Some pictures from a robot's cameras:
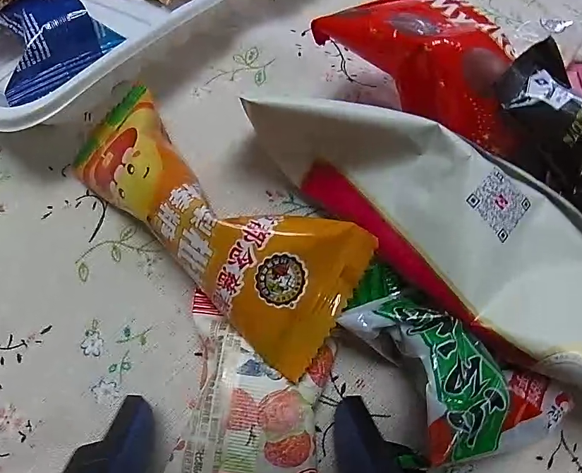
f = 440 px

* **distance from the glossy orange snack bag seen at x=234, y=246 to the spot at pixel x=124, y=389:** 5.2 centimetres
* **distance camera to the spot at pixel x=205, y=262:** 12.3 centimetres
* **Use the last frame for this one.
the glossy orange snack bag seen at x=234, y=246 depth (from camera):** 12.0 centimetres
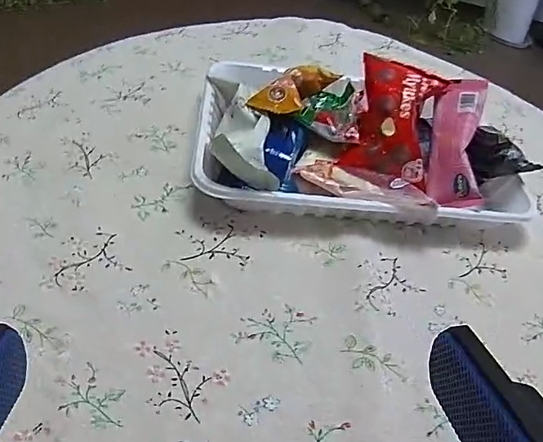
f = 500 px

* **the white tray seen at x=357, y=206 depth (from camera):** 35.4 centimetres
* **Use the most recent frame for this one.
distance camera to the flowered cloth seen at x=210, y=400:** 25.8 centimetres
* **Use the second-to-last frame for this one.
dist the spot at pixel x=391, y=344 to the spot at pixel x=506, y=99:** 8.1 centimetres
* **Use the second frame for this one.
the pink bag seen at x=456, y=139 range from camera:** 37.2 centimetres
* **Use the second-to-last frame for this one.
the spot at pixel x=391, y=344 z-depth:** 12.1 centimetres
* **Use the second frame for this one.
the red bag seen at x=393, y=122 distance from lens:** 37.7 centimetres
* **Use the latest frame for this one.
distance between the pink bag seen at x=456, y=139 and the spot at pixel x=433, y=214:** 6.8 centimetres
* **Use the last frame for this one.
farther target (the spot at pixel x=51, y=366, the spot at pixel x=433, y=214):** the spot at pixel x=433, y=214
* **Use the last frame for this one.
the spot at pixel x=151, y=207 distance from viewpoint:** 36.3 centimetres
